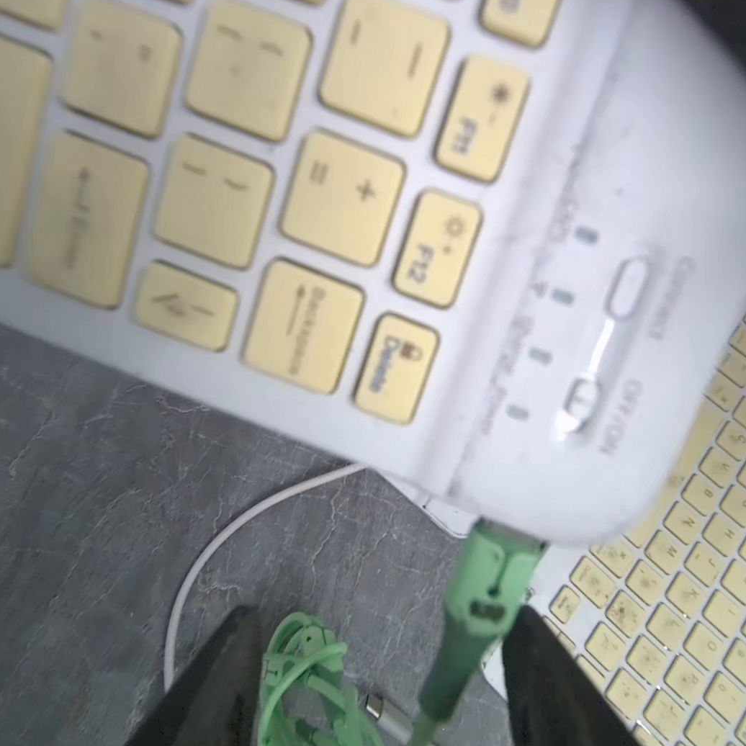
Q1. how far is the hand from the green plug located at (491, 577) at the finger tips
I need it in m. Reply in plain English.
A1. Measured from the fingertips, the green plug located at (491, 577) is 0.034 m away.

